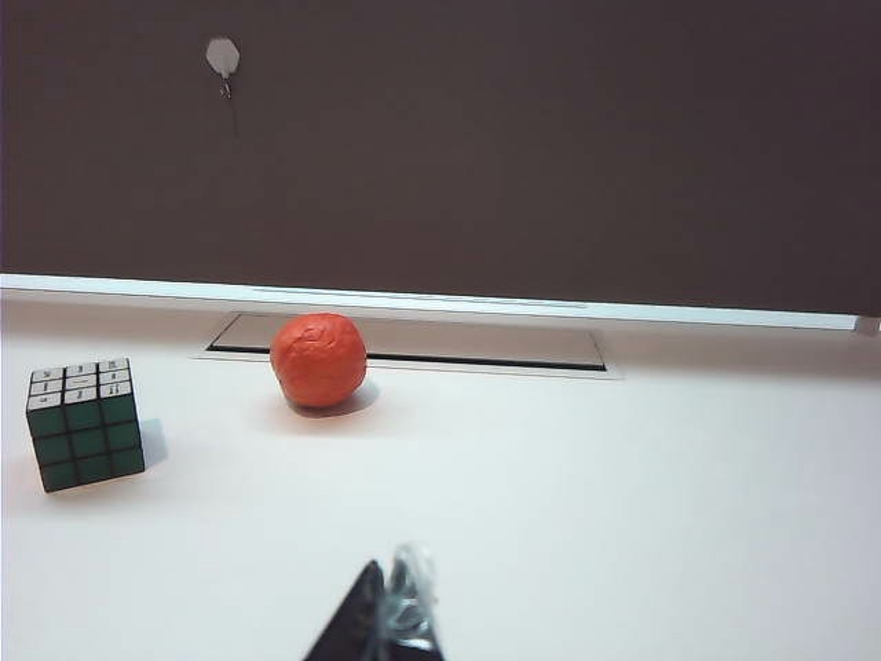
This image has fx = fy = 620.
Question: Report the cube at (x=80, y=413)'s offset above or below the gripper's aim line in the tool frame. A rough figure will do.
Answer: down 16 cm

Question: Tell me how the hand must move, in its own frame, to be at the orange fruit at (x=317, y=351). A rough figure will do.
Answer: left 9 cm; down 17 cm; forward 31 cm

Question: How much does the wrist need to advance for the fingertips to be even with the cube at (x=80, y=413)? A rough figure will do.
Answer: 23 cm

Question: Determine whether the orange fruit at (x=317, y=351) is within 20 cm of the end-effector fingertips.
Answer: no

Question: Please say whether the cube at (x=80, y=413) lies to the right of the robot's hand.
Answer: no

